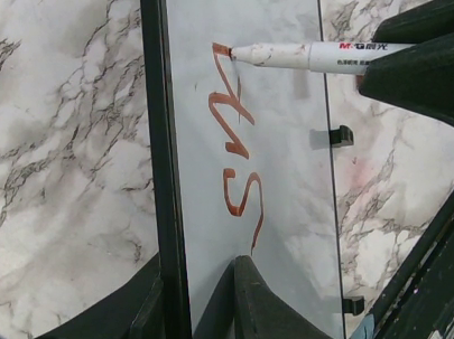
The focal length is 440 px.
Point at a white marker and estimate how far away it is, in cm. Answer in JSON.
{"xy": [327, 57], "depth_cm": 14.3}
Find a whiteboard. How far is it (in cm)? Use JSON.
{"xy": [251, 124], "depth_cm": 17.7}
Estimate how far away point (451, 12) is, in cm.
12.3
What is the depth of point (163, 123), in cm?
11.1
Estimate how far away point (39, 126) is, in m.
0.326
